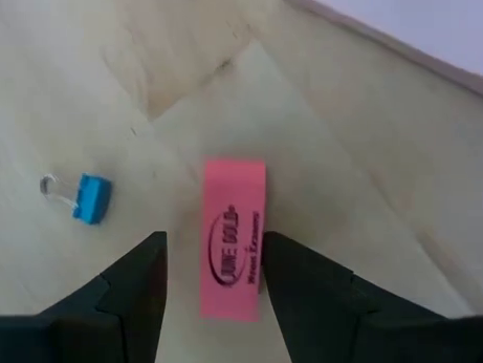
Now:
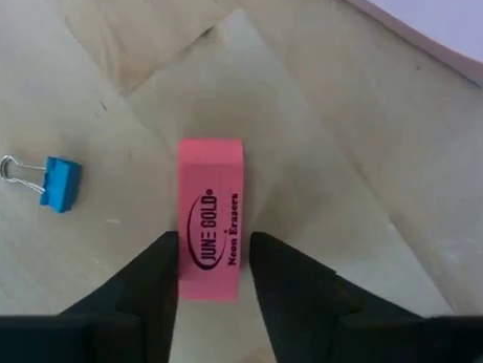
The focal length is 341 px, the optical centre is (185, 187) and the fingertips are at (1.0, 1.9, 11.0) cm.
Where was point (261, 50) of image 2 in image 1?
[278, 79]
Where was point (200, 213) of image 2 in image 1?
[222, 228]
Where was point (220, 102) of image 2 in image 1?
[238, 123]
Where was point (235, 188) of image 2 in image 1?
[256, 206]
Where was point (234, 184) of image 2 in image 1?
[255, 201]
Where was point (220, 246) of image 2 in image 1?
[240, 263]
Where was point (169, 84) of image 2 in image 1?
[192, 110]
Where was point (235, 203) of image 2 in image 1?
[256, 221]
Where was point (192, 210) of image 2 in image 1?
[214, 225]
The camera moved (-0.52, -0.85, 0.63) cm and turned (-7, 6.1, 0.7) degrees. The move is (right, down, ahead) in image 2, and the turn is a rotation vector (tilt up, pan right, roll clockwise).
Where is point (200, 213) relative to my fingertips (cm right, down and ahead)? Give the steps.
In image 1: (222, 228)
Lens distortion: small
Corrected for the turn = (222, 228) rotated by (7, -6.1, -0.7) degrees = (186, 186)
Shift in y = 186 - 213 = -27 px
Pixels from centre = 186 - 187 = -1 px
Depth = (focal length * move down - pixels from centre * move ahead) / shift = (341 * (-0.85) - (-1) * 0.63) / (-27) = (-289.85 - (-0.63)) / (-27) = -289.22 / (-27) = 10.7 cm
Right of the camera = (x - centre x) * depth / focal length = (200 - 185) * 10.7 / 341 = 0.5 cm
Down from the camera = (y - centre y) * depth / focal length = (213 - 187) * 10.7 / 341 = 0.8 cm
From the fingertips = (right, down, depth) - fingertips = (0.5, 0.8, 10.7) - (1.0, 1.9, 11.0) = (-0.5, -1.1, -0.3) cm
If I closed now, would that point be between the fingertips? maybe
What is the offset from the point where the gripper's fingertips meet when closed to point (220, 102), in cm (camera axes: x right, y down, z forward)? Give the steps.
In image 1: (238, 123)
Lens distortion: small
Corrected for the turn = (238, 123) rotated by (7, -6.1, -0.7) degrees = (201, 79)
Shift in y = 79 - 102 = -23 px
Pixels from centre = 79 - 187 = -108 px
Depth = (focal length * move down - pixels from centre * move ahead) / shift = (341 * (-0.85) - (-108) * 0.63) / (-23) = (-289.85 - (-68.04)) / (-23) = -221.81 / (-23) = 9.6 cm
Right of the camera = (x - centre x) * depth / focal length = (220 - 185) * 9.6 / 341 = 1.0 cm
Down from the camera = (y - centre y) * depth / focal length = (102 - 187) * 9.6 / 341 = -2.4 cm
From the fingertips = (right, down, depth) - fingertips = (1.0, -2.4, 9.6) - (1.0, 1.9, 11.0) = (0.0, -4.3, -1.4) cm
If I closed now, would that point be between the fingertips? no
